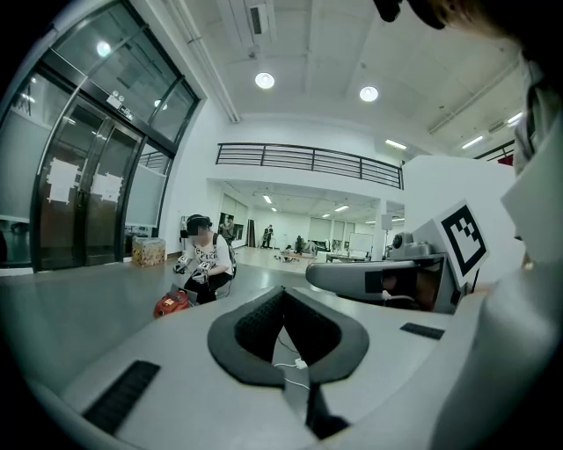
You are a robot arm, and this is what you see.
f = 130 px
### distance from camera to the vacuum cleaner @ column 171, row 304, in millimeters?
719 mm

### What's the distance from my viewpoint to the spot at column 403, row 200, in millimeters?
3359 mm

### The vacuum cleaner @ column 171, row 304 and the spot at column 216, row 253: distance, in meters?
0.657 m

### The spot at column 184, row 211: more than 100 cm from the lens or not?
Yes

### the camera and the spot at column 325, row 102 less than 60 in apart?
No

